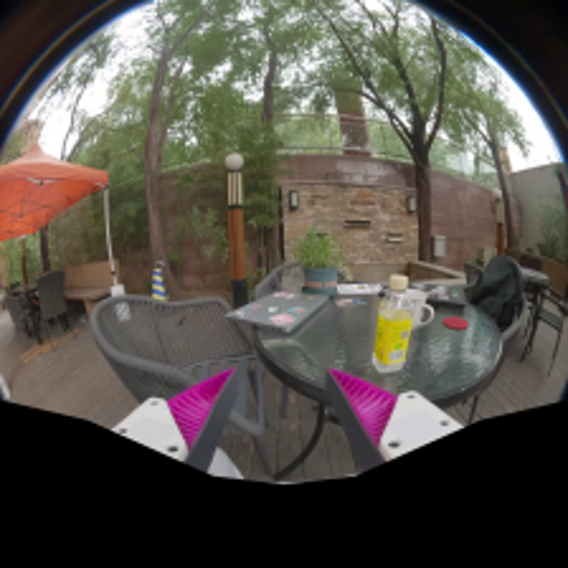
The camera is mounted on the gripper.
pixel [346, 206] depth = 355 cm
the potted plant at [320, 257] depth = 89 cm
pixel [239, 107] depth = 259 cm
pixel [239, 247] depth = 279 cm
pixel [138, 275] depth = 312 cm
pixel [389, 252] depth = 369 cm
